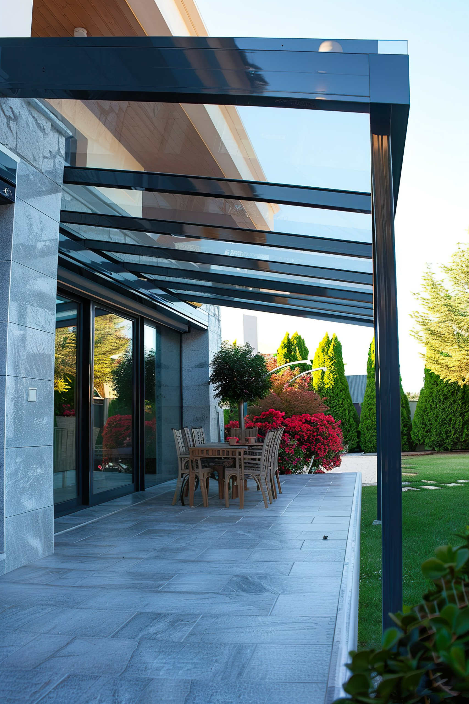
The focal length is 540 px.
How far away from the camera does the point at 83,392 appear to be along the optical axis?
711 cm

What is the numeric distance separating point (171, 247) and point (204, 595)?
424 centimetres

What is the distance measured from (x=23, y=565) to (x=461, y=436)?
644 inches

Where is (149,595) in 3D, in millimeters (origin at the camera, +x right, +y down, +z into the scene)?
(-553, 1588, 3510)

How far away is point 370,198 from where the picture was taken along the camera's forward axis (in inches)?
183

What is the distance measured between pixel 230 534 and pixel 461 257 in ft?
53.5

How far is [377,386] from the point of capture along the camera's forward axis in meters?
4.02

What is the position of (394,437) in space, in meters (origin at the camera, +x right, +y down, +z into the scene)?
(0.79, 0.42, 2.65)

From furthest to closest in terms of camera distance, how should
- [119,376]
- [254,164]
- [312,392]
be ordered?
[312,392]
[119,376]
[254,164]

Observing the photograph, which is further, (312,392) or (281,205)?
(312,392)

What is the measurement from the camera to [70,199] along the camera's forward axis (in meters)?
5.31

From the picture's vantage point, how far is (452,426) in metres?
17.8

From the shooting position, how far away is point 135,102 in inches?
149

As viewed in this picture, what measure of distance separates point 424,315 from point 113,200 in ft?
52.1

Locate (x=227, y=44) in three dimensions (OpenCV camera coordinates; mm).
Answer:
(-39, -1676, 2928)

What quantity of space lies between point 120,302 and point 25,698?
5995mm

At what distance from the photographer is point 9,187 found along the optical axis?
4145mm

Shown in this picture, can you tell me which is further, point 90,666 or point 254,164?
point 254,164

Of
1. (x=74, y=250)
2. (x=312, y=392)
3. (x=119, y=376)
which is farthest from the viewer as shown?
(x=312, y=392)

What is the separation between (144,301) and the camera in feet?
28.1

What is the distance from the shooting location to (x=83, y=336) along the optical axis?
7.23 metres

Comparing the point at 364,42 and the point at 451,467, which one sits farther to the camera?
the point at 451,467

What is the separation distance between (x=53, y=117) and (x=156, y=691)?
427 centimetres
